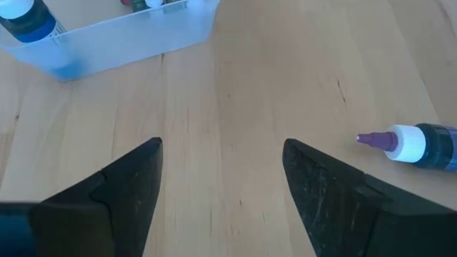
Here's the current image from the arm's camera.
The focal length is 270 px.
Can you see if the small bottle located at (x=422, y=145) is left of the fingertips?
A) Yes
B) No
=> B
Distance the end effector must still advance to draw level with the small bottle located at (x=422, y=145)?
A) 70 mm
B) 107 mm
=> A
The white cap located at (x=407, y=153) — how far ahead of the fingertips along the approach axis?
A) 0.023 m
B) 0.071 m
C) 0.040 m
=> B
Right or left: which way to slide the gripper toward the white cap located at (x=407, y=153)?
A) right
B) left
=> A
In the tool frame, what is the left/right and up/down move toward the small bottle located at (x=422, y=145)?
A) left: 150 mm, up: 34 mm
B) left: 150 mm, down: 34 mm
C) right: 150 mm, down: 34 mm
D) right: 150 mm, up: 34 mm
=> C
